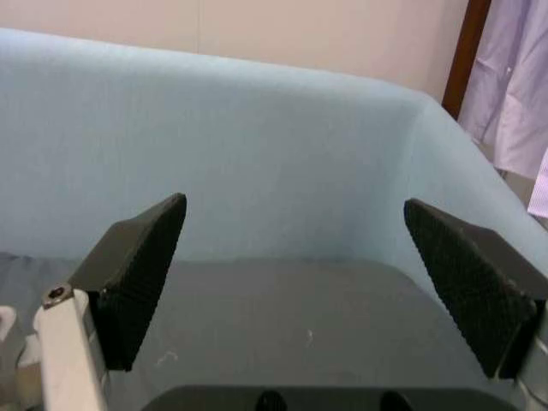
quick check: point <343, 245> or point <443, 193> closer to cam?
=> point <443, 193>
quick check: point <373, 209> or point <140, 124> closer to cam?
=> point <140, 124>
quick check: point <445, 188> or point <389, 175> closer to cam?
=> point <445, 188>
